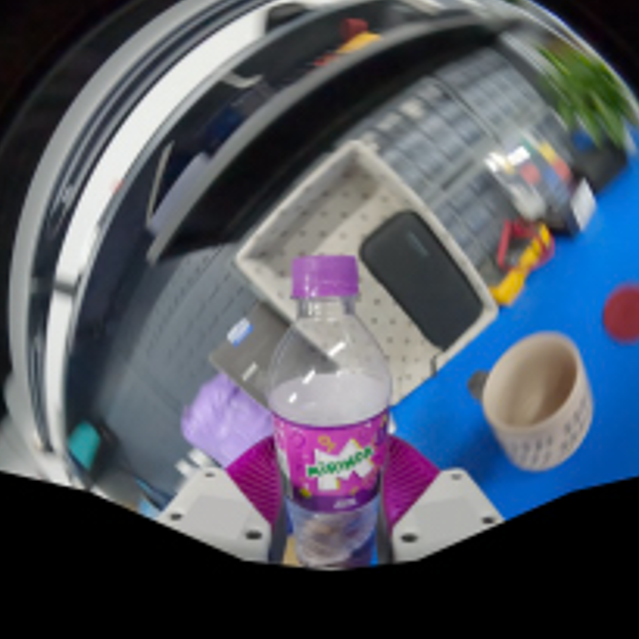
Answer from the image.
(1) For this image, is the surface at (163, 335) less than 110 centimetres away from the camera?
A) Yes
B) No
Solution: A
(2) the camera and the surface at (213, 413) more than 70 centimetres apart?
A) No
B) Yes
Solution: A
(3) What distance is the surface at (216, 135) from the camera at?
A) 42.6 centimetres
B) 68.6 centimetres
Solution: A
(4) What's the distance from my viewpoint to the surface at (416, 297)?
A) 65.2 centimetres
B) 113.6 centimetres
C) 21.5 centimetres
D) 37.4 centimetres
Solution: D
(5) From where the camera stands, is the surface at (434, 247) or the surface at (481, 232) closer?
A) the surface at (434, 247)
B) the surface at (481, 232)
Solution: A
